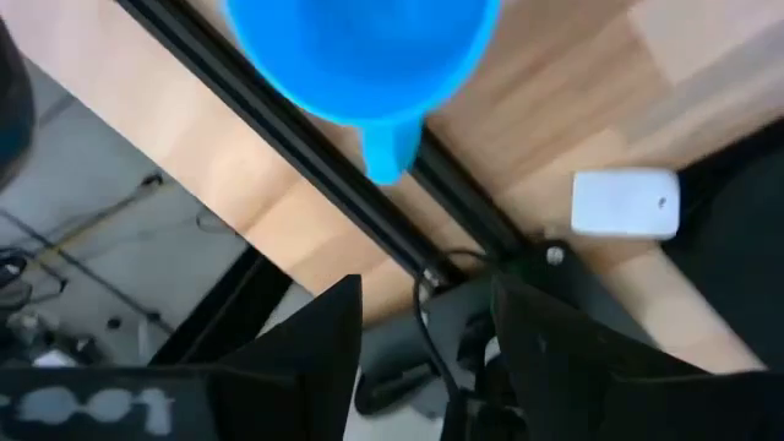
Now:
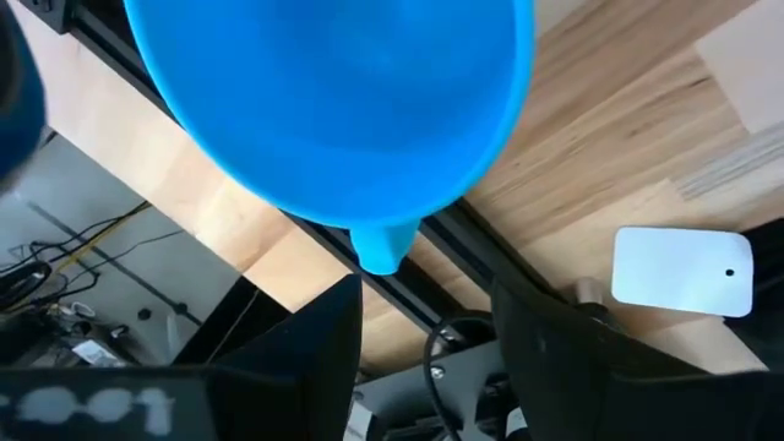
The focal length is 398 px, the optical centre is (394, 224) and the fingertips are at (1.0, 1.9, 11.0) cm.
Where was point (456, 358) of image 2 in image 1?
[439, 301]
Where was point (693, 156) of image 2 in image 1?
[631, 106]
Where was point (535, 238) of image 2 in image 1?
[508, 185]
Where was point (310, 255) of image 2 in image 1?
[309, 210]
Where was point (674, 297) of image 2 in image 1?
[620, 223]
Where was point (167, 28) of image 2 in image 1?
out of view
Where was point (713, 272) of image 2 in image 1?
[649, 202]
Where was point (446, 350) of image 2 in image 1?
[430, 295]
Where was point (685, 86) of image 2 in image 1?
[621, 47]
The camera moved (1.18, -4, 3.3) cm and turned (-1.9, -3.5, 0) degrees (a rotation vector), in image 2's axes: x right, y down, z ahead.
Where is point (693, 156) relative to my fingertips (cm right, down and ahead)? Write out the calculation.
Match in image 1: (631, 106)
Lens distortion: small
Corrected for the turn = (631, 106) rotated by (1.9, 3.5, 0) degrees = (668, 86)
Disparity in y = 86 - 156 = -70 px
Pixels from centre = 86 - 224 = -138 px
Depth = (focal length * move down - pixels from centre * move ahead) / disparity = (398 * (-4) - (-138) * 3.3) / (-70) = (-1592 - (-455.4)) / (-70) = -1136.6 / (-70) = 16.2 cm
Right of the camera ~ 12.3 cm
Down from the camera ~ -2.8 cm
Offset = (right, down, depth) - fingertips = (12.3, -2.8, 16.2) - (1.0, 1.9, 11.0) = (11.3, -4.7, 5.2) cm
Between the fingers? no
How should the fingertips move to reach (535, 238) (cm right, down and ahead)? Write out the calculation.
Match in image 1: (508, 185)
Lens distortion: small
Corrected for the turn = (508, 185) rotated by (1.9, 3.5, 0) degrees = (535, 171)
Disparity in y = 171 - 238 = -67 px
Pixels from centre = 171 - 224 = -53 px
Depth = (focal length * move down - pixels from centre * move ahead) / disparity = (398 * (-4) - (-53) * 3.3) / (-67) = (-1592 - (-174.9)) / (-67) = -1417.1 / (-67) = 21.2 cm
Right of the camera = (x - centre x) * depth / focal length = (535 - 394) * 21.2 / 398 = 7.5 cm
Down from the camera = (y - centre y) * depth / focal length = (238 - 224) * 21.2 / 398 = 0.7 cm
Offset = (right, down, depth) - fingertips = (7.5, 0.7, 21.2) - (1.0, 1.9, 11.0) = (6.5, -1.2, 10.2) cm
Between the fingers? no
